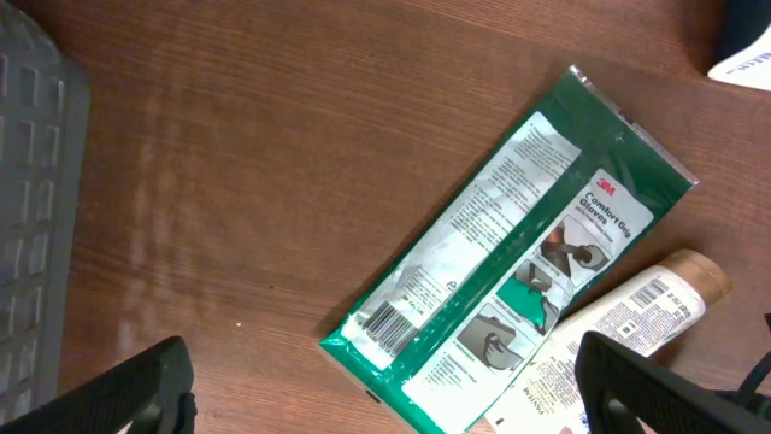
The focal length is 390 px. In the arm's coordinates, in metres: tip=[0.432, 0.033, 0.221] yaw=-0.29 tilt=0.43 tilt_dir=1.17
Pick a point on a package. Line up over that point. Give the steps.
Package: at (576, 185)
Going straight down, the gripper lands at: (371, 248)
Gap right in the picture ≈ 0.167 m
Gap up in the picture ≈ 0.054 m
Picture right, in the arm's axes = (cos(yaw), sin(yaw)) = (cos(-0.29), sin(-0.29)) = (0.958, -0.286)
Picture up, in the arm's axes = (-sin(yaw), cos(yaw)) = (0.286, 0.958)
Move = gap right × picture right + gap up × picture up = 0.167 × (0.958, -0.286) + 0.054 × (0.286, 0.958) = (0.175, 0.004) m
Goal = tip + move = (0.432, 0.033) + (0.175, 0.004) = (0.607, 0.037) m
Length of the move = √(0.175² + 0.004²) = 0.175 m
Lined up already (within 0.02 m)? 0.175 ≥ 0.02, so no
